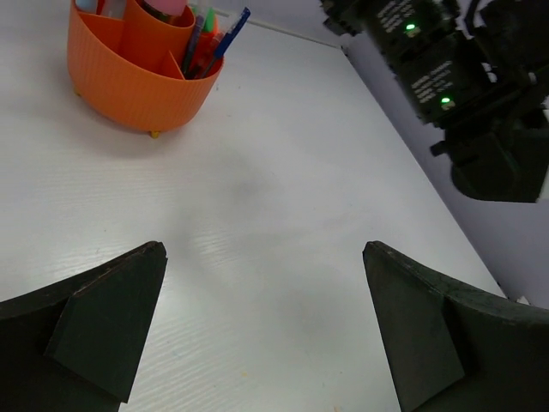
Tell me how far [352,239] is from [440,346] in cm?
40.7

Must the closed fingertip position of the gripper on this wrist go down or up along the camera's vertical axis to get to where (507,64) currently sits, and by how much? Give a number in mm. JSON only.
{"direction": "up", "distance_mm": 112}

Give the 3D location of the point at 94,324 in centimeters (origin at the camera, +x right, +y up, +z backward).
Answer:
(-5.1, -3.2, -9.4)

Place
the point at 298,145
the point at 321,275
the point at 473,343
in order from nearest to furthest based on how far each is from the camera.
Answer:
the point at 473,343, the point at 321,275, the point at 298,145

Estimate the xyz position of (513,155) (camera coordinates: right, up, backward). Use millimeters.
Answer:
(174, 40, -244)

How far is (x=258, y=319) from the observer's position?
0.337 metres

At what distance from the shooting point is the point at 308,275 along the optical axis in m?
0.404

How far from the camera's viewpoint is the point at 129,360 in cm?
11.5

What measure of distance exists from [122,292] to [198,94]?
290 millimetres

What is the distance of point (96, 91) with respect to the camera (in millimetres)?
321

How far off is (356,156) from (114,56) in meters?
0.434

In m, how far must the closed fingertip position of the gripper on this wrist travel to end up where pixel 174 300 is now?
0.187

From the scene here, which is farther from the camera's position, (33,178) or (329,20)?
(33,178)

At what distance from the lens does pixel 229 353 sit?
0.305m

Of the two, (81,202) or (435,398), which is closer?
(435,398)

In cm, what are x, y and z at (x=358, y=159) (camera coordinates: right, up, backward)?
(14.8, 9.4, -61.3)

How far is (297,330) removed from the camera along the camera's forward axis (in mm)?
355

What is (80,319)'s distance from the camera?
8.8 centimetres

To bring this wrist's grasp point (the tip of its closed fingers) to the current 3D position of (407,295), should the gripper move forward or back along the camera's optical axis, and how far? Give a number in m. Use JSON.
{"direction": "back", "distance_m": 0.047}

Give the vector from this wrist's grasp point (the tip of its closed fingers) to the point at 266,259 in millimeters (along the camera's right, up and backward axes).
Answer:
(-6, -39, -233)

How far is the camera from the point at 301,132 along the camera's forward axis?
1.826ft

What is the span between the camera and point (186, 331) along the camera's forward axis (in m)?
0.294

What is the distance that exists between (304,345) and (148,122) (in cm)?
28.7

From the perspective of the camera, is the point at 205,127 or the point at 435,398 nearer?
the point at 435,398

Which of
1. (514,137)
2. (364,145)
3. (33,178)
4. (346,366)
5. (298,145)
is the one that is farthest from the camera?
(364,145)

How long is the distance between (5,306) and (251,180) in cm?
36.4

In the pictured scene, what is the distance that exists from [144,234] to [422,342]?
0.281m
